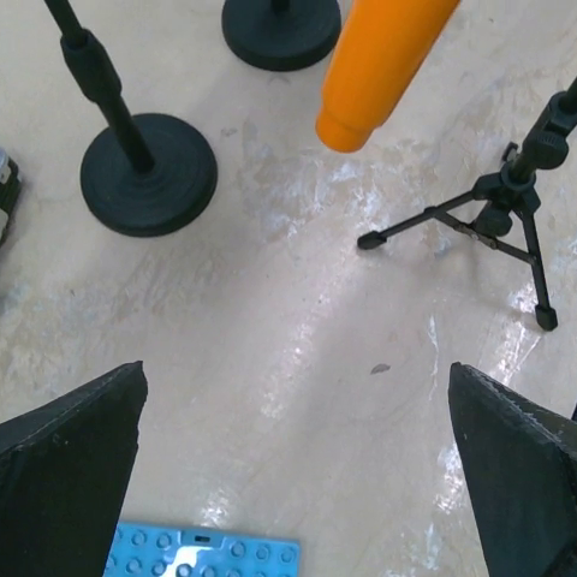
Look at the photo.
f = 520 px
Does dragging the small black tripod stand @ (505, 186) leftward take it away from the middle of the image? no
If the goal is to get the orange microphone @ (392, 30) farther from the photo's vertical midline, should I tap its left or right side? left
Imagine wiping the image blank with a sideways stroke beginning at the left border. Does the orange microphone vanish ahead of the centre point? no
